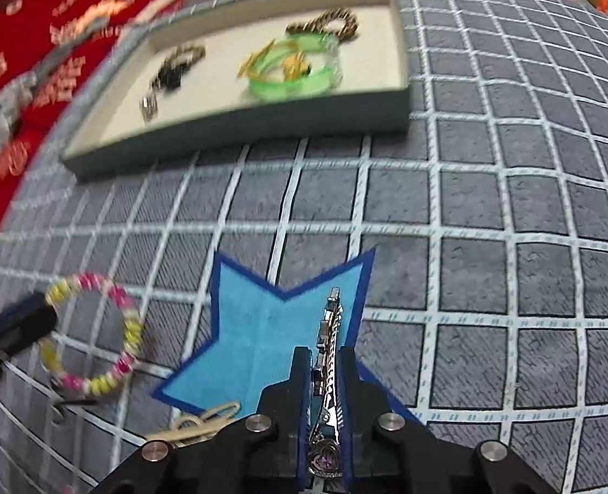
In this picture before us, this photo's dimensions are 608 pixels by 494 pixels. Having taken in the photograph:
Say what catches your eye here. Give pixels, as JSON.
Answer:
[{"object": "silver hair clip", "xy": [328, 365]}]

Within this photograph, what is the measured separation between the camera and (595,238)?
0.130 meters

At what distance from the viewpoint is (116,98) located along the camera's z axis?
0.298 metres

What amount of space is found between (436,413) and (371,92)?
159 mm

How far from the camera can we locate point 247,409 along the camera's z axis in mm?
142

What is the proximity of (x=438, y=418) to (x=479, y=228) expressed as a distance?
0.306ft

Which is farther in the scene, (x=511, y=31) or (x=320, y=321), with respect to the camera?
(x=511, y=31)

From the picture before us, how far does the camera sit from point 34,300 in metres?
0.137

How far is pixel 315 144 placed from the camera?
0.201 m

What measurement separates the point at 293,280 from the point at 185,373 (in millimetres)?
75

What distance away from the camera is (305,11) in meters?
0.292

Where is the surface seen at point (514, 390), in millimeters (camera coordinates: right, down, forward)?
(91, 61, 115)

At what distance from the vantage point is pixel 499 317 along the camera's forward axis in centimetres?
13.1

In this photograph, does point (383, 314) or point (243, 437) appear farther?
point (383, 314)

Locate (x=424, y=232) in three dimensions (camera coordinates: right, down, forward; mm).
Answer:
(59, -8, 158)

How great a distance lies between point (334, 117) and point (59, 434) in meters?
0.277

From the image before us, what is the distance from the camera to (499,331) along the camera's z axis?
0.128 meters

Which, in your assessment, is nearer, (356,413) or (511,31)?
(356,413)
